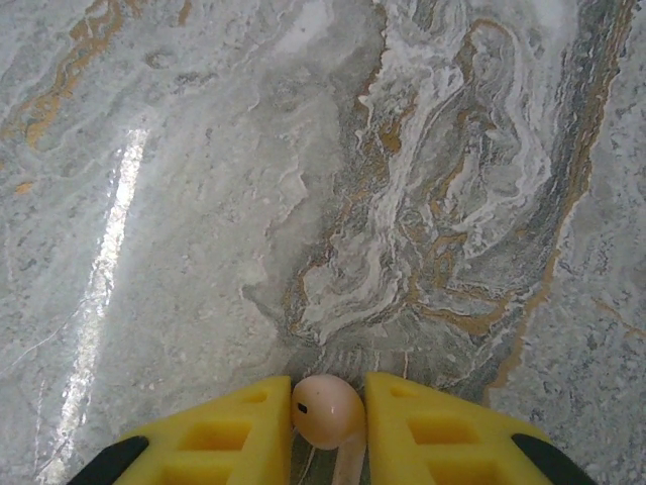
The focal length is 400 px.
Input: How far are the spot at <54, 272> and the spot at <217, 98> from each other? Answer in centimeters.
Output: 6.0 centimeters
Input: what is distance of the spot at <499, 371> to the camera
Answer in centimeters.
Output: 9.6 centimeters
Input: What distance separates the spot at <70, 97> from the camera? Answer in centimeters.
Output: 10.0 centimeters
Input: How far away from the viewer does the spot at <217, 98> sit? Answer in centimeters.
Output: 9.9 centimeters
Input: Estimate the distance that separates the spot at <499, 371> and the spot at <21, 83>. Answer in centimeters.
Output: 14.1 centimeters
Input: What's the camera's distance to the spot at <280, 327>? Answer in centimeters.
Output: 9.7 centimeters
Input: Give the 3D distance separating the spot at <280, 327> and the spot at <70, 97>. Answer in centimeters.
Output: 8.0 centimeters
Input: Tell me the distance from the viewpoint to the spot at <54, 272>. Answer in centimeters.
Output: 9.8 centimeters
